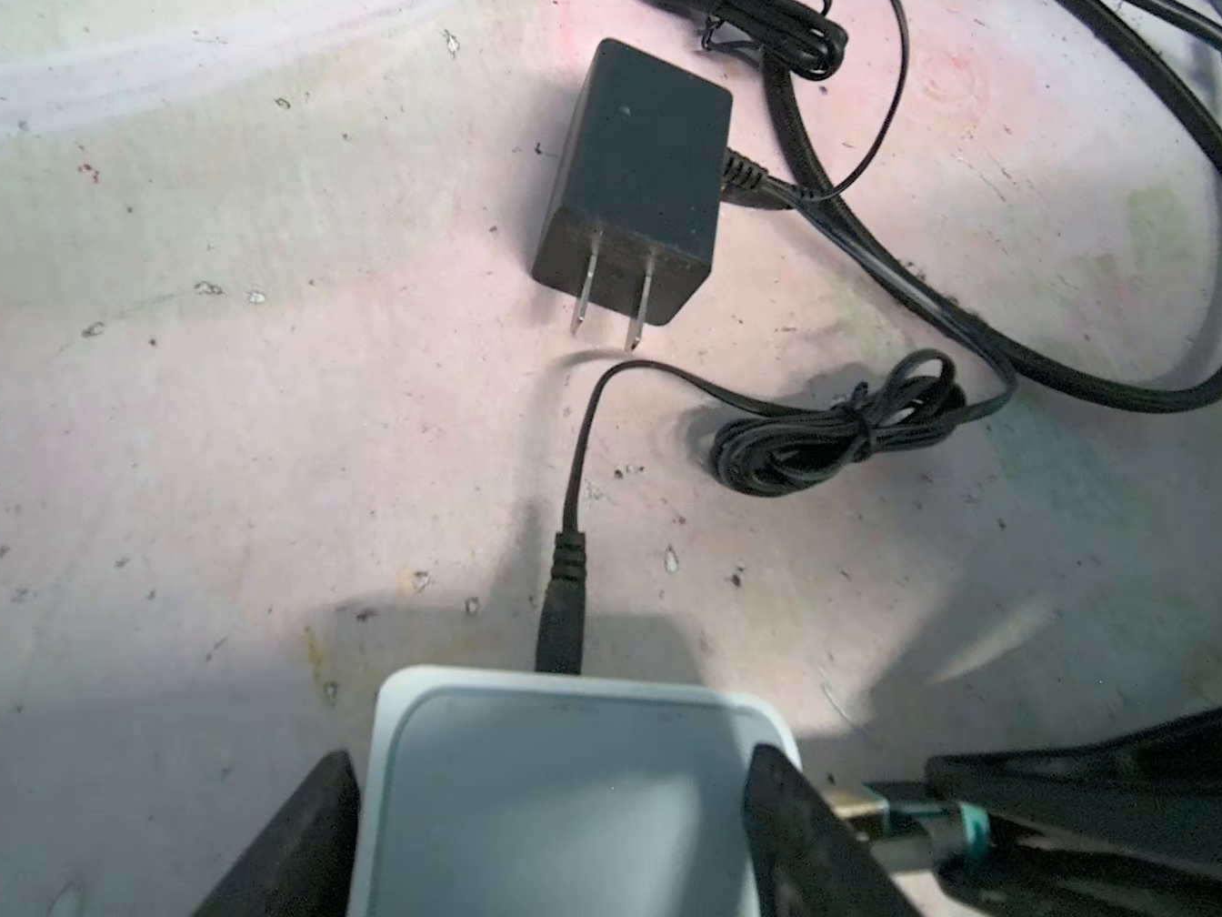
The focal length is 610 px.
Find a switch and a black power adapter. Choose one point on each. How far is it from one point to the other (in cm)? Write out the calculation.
Switch: at (567, 799), depth: about 8.8 cm
Black power adapter: at (633, 184), depth: about 12.8 cm
Gap in the image plane: about 9.8 cm
Depth gap = 12.8 - 8.8 = 4.0 cm
Straight-line distance = sqrt(gap in the image plane^2 + depth gap^2) = sqrt(9.8^2 + 4.0^2) = 10.6 cm
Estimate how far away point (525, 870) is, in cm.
8.4
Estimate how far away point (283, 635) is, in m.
0.109
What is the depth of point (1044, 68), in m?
0.232
